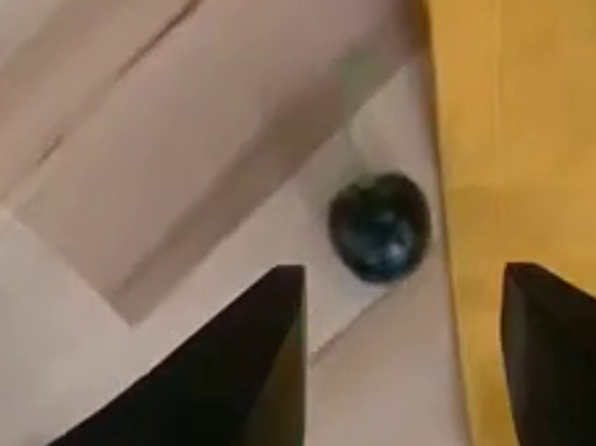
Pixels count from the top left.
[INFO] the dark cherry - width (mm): 23
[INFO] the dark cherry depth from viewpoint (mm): 193
